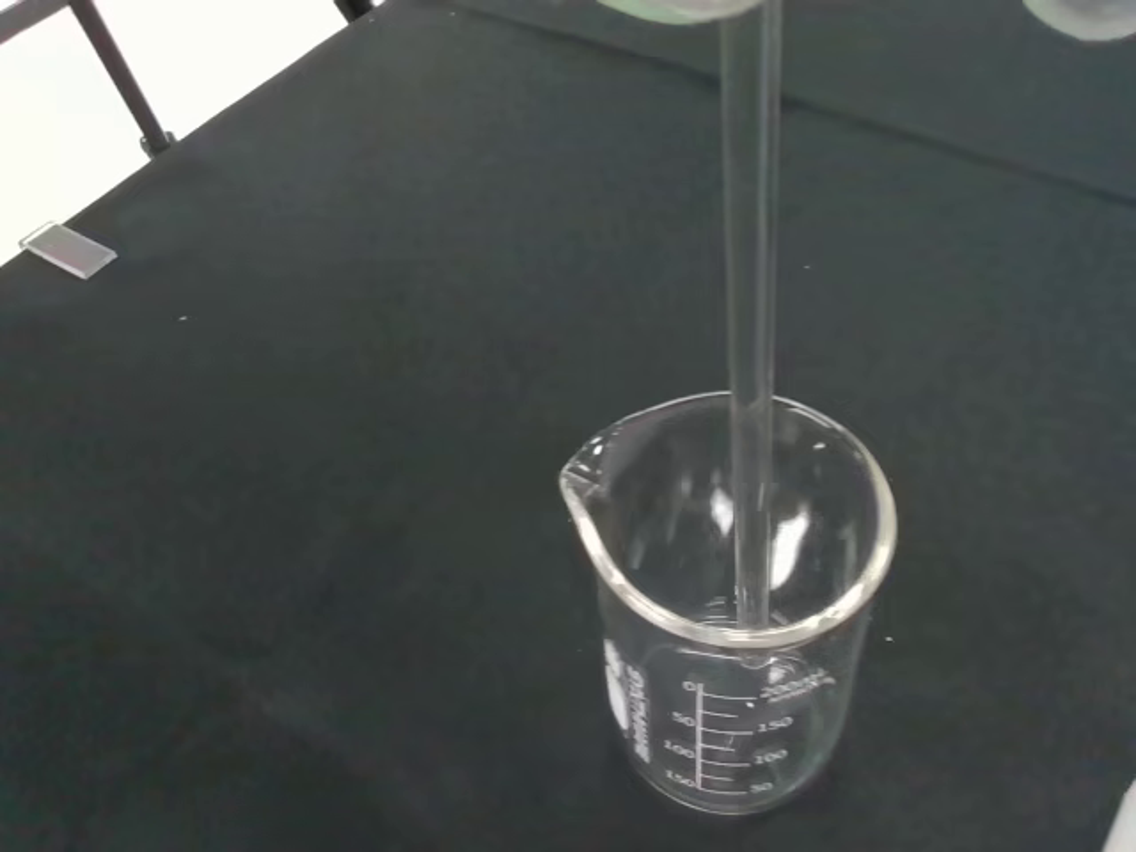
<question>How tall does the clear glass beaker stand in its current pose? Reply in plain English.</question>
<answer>I'd say 0.095 meters.</answer>
